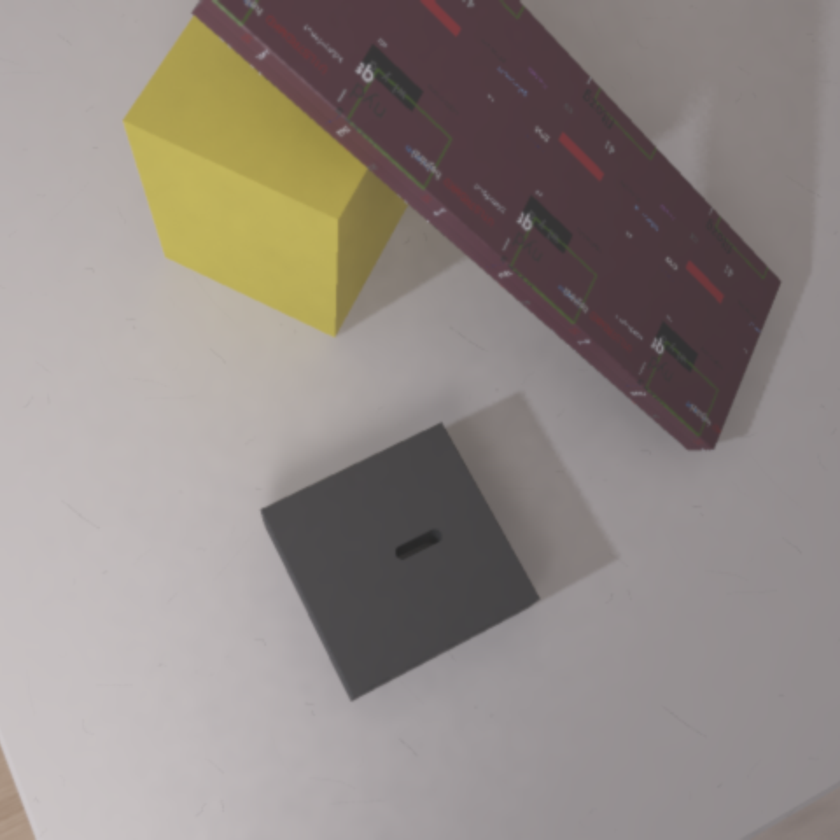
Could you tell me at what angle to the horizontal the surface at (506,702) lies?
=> Approx. 0°
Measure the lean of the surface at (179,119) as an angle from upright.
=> Approx. 90°
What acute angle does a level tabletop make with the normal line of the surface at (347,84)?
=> Approx. 57°
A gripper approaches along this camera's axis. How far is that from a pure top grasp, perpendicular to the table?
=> Approx. 19°
